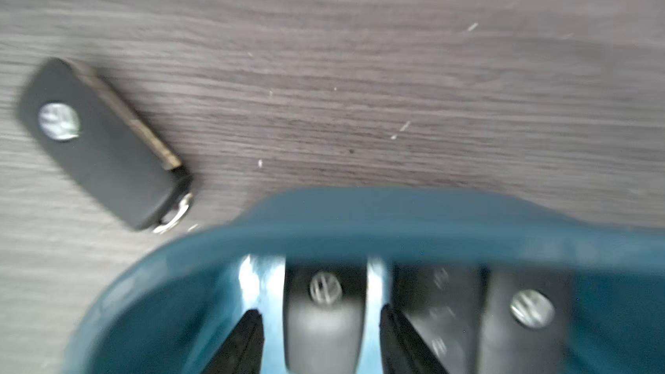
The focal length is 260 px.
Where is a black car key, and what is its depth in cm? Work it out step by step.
Location: (95, 136)
Edges: (73, 179), (137, 116)
Apparent size = √((137 - 73)² + (179 - 116)²) = 90 px
True size ≈ 3.4 cm
Depth = focal length × true size / apparent size = 260 × 3.4 / 90 = 9.8 cm
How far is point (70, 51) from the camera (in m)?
0.106
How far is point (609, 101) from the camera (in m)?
0.100
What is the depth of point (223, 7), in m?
0.099
